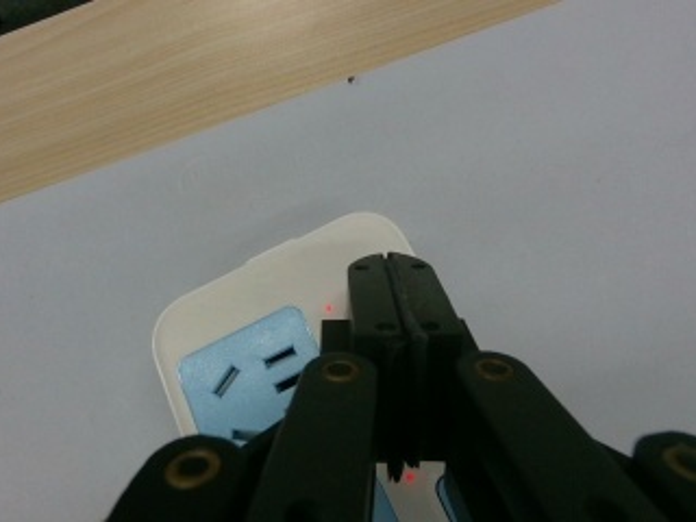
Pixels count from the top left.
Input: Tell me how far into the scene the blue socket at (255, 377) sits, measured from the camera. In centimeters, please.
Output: 11.4 cm.
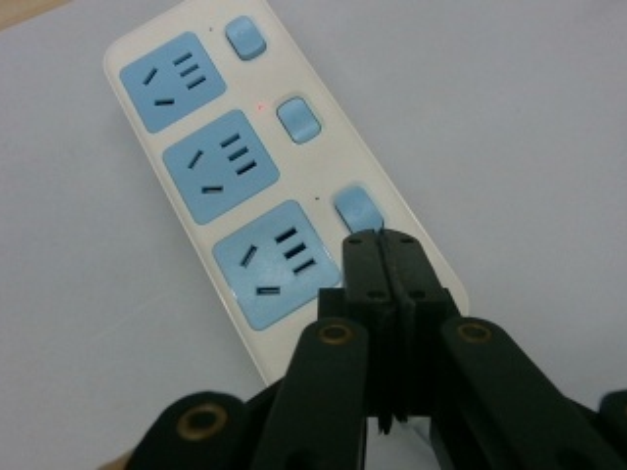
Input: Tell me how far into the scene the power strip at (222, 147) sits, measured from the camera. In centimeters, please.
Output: 15.8 cm.
